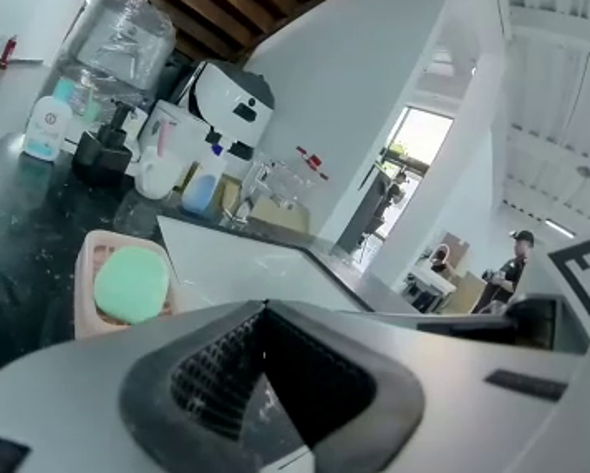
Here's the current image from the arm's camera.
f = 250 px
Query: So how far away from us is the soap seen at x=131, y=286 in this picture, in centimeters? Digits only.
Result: 18
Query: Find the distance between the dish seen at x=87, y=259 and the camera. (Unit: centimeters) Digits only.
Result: 17
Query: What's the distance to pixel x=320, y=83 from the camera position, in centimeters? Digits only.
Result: 135
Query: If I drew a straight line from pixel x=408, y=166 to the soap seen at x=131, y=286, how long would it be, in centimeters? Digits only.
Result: 510
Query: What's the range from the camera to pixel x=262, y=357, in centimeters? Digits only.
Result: 11
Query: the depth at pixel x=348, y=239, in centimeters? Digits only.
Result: 189
